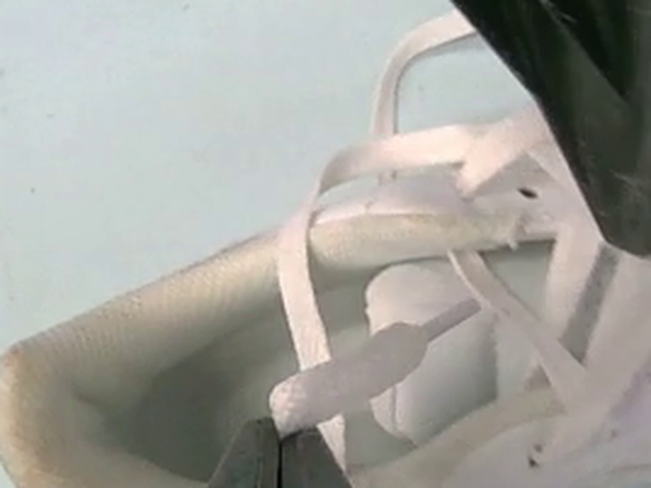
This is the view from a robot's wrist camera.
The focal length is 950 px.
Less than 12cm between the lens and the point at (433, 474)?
no
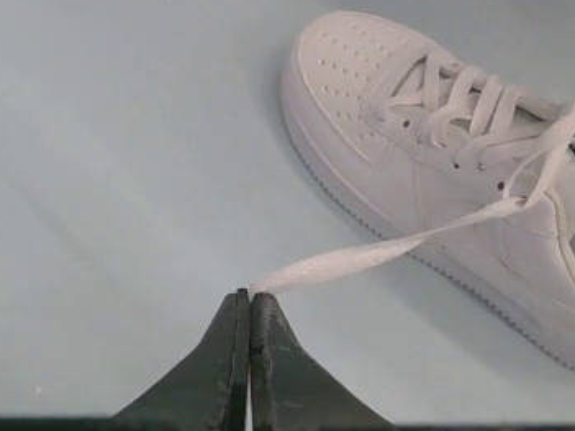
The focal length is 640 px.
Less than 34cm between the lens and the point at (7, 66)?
no
